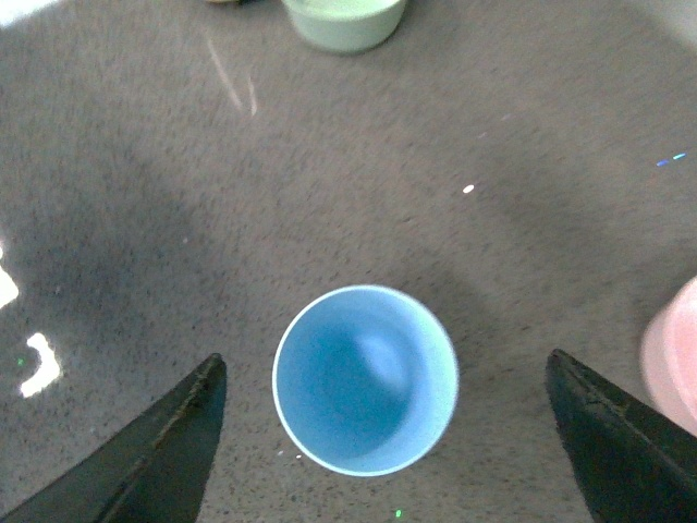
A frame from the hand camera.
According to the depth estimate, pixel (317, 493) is 9.9 inches from the camera.
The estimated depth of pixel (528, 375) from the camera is 11.0 inches.
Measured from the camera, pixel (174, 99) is 14.3 inches away.
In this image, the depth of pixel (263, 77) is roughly 14.7 inches.
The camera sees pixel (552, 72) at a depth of 15.1 inches.
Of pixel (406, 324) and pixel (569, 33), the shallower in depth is pixel (406, 324).
